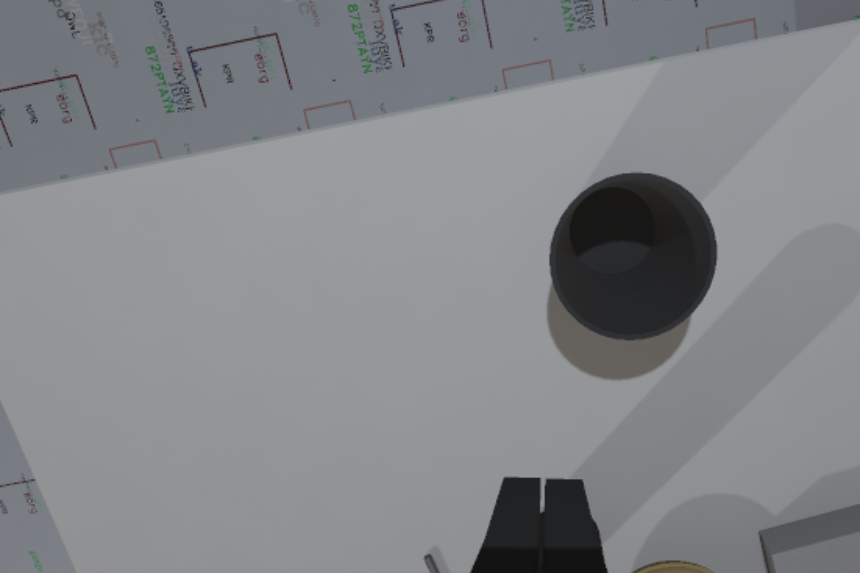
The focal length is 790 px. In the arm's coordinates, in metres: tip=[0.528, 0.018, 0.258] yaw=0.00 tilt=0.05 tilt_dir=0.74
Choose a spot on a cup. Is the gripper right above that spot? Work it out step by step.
Cup: pixel (632, 256)
Where the gripper would land: (529, 244)
Gap right in the image ~ 0.065 m
Gap up in the image ~ -0.006 m
Image right, in the arm's axes = (cos(yaw), sin(yaw)) = (cos(0.00), sin(0.00)) = (1.000, 0.000)
Image up, in the arm's axes = (-sin(yaw), cos(yaw)) = (0.000, 1.000)
Move = gap right * image right + gap up * image up = 0.065 * (1.000, 0.000) + (-0.006) * (0.000, 1.000) = (0.065, -0.006) m
Goal = tip + move = (0.528, 0.018) + (0.065, -0.006) = (0.593, 0.012) m
Distance to move = sqrt(0.065**2 + (-0.006)**2) = 0.065 m
Lined up (within 0.02 m)? 0.065 >= 0.02, so no
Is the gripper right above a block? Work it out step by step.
Block: pixel (832, 553)
Where the gripper would land: (529, 244)
Gap right in the image ~ 0.211 m
Gap up in the image ~ -0.200 m
Image right, in the arm's axes = (cos(yaw), sin(yaw)) = (cos(0.00), sin(0.00)) = (1.000, 0.000)
Image up, in the arm's axes = (-sin(yaw), cos(yaw)) = (0.000, 1.000)
Move = gap right * image right + gap up * image up = 0.211 * (1.000, 0.000) + (-0.200) * (0.000, 1.000) = (0.211, -0.200) m
Goal = tip + move = (0.528, 0.018) + (0.211, -0.200) = (0.739, -0.182) m
Distance to move = sqrt(0.211**2 + (-0.200)**2) = 0.291 m
Lined up (within 0.02 m)? 0.291 >= 0.02, so no
